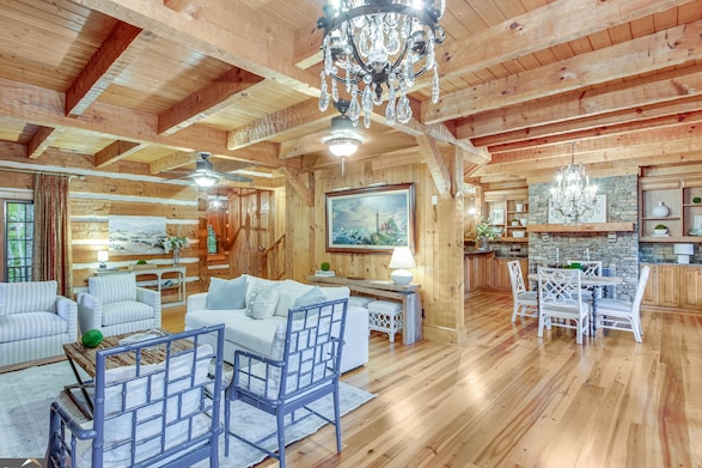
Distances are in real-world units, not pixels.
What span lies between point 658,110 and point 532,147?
1985 millimetres

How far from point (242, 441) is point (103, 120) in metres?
3.15

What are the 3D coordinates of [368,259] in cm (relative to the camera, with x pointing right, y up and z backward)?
(27, -38, -566)

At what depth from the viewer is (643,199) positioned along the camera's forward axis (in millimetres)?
7176

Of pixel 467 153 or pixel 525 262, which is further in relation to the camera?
pixel 525 262

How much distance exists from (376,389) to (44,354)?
11.5 ft

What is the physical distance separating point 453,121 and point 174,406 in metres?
4.03

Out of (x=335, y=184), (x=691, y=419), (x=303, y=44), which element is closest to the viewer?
(x=303, y=44)

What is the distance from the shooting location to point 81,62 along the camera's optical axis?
273 cm

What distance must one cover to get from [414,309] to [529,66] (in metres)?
3.05

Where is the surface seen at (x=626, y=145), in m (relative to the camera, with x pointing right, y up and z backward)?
(3.94, 1.27, -5.32)

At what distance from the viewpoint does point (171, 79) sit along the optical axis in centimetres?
302

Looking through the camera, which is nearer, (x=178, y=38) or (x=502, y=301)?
(x=178, y=38)

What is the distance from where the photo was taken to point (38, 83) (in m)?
3.10

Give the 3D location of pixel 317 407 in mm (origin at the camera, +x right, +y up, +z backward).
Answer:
(-268, -1385, -3006)

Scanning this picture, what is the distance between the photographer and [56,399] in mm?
3097

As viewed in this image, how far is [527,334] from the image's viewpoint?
16.8ft

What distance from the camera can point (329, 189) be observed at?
6126mm

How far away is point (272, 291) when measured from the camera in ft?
13.2

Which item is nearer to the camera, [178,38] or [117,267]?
[178,38]

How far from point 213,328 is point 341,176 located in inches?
179

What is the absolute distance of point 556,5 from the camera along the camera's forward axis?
2.08 meters

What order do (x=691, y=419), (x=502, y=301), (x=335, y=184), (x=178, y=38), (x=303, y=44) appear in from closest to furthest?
(x=178, y=38), (x=303, y=44), (x=691, y=419), (x=335, y=184), (x=502, y=301)
